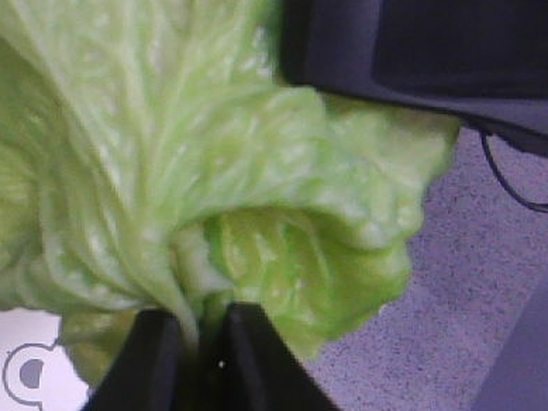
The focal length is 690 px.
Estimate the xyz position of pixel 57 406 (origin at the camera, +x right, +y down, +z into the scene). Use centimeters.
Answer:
(-12.1, 11.3, 38.4)

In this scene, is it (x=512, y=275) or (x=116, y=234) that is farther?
(x=512, y=275)

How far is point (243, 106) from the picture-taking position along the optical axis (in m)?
0.11

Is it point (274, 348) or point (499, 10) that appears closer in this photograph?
point (274, 348)

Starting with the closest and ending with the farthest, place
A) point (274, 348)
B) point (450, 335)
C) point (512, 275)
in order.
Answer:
point (274, 348)
point (450, 335)
point (512, 275)

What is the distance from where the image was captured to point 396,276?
4.78 inches

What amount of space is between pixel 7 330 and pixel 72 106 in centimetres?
33.1

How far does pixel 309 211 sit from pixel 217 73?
2.7 centimetres

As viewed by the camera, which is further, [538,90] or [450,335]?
[450,335]

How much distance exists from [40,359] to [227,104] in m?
0.33

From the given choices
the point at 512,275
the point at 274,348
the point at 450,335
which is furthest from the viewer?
the point at 512,275

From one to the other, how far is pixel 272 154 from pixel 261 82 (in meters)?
0.01

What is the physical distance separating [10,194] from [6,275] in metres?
0.01

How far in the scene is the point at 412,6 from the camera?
0.366 ft

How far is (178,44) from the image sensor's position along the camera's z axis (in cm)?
10.5

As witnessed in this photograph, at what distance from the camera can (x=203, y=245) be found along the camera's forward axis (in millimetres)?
112

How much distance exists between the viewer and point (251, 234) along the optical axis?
0.12 meters

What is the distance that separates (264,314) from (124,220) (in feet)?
0.09

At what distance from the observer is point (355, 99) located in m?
0.11

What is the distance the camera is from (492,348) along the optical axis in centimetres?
55.5

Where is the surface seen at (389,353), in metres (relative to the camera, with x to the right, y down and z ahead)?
(0.080, 0.105, 0.509)

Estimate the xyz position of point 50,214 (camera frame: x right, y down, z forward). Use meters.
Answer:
(-0.035, 0.002, 0.105)

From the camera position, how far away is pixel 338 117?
0.396 feet
